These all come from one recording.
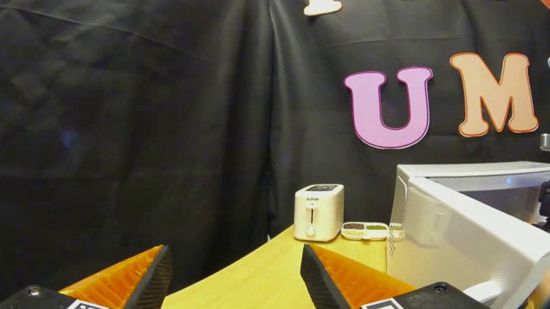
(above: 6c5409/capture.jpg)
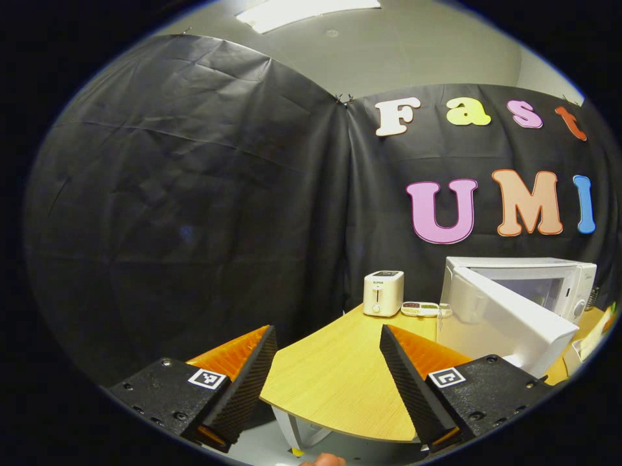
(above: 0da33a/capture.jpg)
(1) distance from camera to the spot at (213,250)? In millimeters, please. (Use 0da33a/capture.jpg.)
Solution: 507
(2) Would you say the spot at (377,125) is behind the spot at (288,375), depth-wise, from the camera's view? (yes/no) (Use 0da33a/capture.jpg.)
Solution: Yes
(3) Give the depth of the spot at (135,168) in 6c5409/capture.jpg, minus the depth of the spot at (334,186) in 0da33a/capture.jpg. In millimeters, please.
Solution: -431
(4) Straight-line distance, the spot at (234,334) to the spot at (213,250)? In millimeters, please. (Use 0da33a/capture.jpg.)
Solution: 291
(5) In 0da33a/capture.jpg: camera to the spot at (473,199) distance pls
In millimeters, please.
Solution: 639
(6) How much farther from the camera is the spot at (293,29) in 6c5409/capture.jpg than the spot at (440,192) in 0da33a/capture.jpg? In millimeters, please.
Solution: 259
